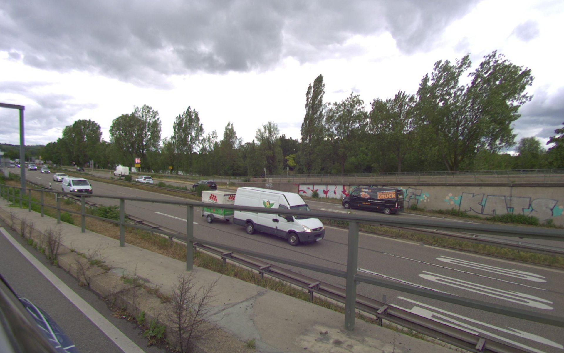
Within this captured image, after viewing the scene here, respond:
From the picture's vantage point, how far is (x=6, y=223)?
10229 millimetres

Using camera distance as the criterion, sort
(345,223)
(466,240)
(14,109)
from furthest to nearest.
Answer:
(14,109) > (345,223) > (466,240)

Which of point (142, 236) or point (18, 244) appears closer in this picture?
point (18, 244)

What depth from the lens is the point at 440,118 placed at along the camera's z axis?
134ft

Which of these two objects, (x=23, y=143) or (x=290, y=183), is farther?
(x=290, y=183)

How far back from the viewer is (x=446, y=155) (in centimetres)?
4545

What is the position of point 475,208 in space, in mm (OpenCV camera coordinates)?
(18986, 3045, 28075)

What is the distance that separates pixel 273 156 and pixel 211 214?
146 feet

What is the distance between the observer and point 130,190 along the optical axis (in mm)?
42496

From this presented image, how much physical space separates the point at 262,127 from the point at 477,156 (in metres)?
41.4

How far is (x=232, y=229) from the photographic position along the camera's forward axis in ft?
60.6

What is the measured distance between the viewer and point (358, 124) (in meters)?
47.1

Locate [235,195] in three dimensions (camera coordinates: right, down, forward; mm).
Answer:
(-2639, 1205, 18431)

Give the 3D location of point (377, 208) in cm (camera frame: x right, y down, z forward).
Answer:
(980, 317, 2887)

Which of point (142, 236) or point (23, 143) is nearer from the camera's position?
point (142, 236)

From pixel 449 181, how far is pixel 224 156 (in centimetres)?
5211

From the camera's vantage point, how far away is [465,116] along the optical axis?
4566 centimetres

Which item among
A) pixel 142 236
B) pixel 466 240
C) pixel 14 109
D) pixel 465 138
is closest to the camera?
pixel 142 236

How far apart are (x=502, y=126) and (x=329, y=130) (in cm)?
2245

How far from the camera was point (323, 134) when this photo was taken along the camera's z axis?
4625cm

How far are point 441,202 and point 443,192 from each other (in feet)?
3.15

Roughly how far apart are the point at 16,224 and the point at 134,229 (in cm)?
738

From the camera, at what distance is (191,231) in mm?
17834
